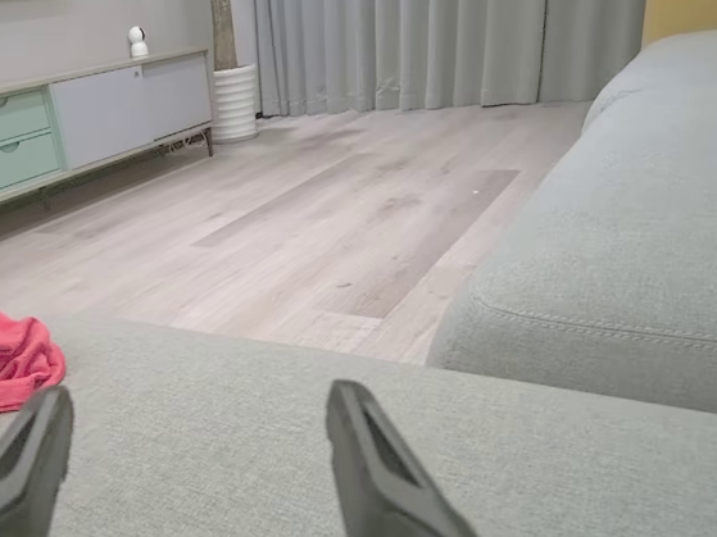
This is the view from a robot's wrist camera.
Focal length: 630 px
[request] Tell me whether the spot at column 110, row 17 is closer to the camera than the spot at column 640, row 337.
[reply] no
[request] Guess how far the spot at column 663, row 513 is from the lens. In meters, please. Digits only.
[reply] 0.28
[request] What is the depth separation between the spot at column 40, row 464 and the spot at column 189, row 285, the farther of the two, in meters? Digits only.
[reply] 1.49
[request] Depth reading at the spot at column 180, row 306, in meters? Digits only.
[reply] 1.44
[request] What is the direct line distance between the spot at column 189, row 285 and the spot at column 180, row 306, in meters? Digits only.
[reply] 0.14
